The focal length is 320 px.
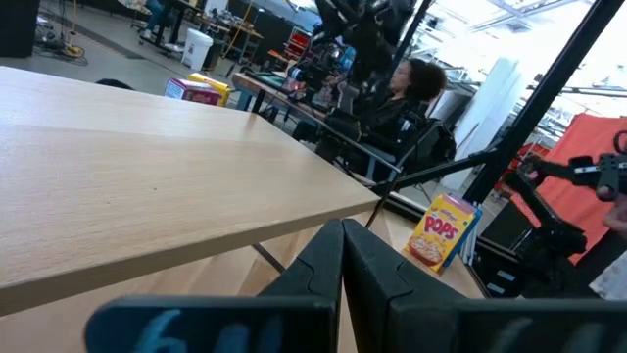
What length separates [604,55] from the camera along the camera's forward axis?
4.313 metres

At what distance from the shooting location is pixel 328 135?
2.388ft

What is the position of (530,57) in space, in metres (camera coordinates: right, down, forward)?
(3.142, -1.777, 4.589)

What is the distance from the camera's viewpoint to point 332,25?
0.586 metres

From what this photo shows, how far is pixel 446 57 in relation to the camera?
16.645 ft

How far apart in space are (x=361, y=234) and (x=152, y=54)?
236.34 inches

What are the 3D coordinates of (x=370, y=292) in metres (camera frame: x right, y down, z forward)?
(0.012, 0.025, 0.070)

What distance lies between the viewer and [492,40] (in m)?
4.785

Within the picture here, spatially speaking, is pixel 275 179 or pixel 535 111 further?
pixel 535 111

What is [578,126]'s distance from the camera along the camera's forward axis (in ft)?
10.732

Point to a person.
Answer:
(411, 89)

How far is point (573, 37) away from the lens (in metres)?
0.660

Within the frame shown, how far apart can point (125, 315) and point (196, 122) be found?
27.4 centimetres

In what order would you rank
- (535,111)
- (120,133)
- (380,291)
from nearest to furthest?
(380,291), (120,133), (535,111)

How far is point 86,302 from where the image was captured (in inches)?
9.71

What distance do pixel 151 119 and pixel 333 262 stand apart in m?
0.227

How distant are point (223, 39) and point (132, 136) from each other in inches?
230.55

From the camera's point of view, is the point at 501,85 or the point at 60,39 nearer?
the point at 60,39
